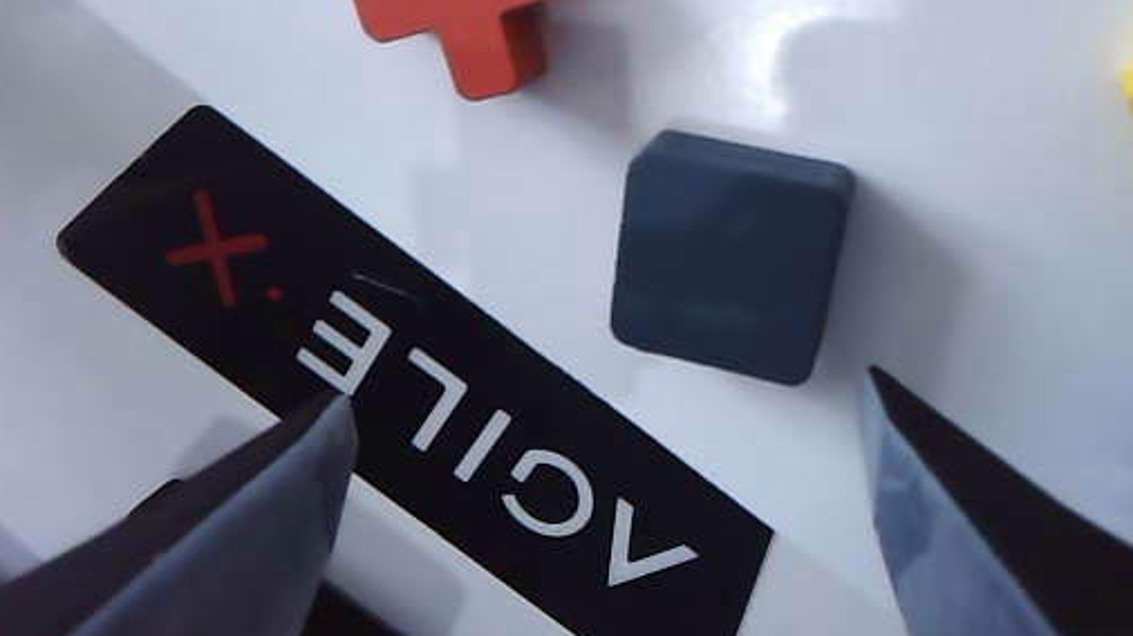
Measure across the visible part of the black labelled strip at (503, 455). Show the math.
Real size ≈ 17.6 cm
Edges: (122, 172), (739, 630)
Apparent size = √((739 - 122)² + (630 - 172)²) = 768 px
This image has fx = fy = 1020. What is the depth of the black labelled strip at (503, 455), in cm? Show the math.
Depth = focal length · real size / apparent size = 1020 · 17.6 / 768 = 23.4 cm
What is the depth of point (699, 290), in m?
0.144
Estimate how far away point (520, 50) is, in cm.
14.5
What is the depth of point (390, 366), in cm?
23.3
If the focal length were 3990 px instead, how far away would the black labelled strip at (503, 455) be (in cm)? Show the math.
Depth = focal length · real size / apparent size = 3990 · 17.6 / 768 = 91.4 cm
